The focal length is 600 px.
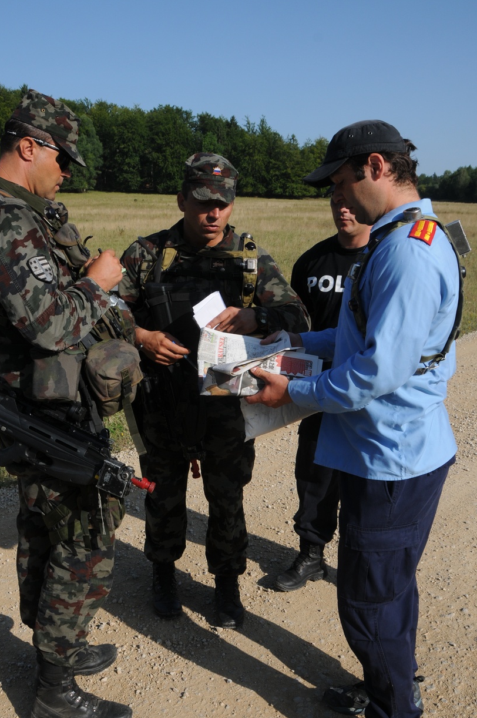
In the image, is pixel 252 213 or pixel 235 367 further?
pixel 252 213

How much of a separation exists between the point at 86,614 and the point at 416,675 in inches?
61.6

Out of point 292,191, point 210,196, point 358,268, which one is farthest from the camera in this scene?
point 292,191

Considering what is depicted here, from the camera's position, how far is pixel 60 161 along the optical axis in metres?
2.38

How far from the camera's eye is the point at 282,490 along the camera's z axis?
4.62 metres

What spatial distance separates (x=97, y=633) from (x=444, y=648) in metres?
1.79

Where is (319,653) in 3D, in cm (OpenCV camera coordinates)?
(41, 149, 298)

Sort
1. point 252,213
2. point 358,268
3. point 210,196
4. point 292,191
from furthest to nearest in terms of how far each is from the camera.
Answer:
1. point 292,191
2. point 252,213
3. point 210,196
4. point 358,268

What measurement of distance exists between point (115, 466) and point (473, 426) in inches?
180

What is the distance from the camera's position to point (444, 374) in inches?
84.2

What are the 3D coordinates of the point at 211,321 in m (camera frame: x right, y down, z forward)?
(-0.13, -0.18, 2.80)

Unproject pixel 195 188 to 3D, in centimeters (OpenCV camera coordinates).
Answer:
(-21, -84, 301)

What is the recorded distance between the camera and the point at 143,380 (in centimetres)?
307

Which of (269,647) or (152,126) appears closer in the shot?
(269,647)

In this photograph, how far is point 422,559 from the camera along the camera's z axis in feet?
12.5

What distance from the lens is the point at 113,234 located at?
2033cm

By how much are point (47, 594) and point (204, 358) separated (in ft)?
3.76

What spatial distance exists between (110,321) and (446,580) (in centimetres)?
259

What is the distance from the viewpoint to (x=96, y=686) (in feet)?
8.88

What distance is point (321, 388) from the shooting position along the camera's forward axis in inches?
80.9

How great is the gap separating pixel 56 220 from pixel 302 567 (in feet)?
7.89

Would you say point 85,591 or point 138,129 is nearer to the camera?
point 85,591

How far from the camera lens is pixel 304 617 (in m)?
3.25
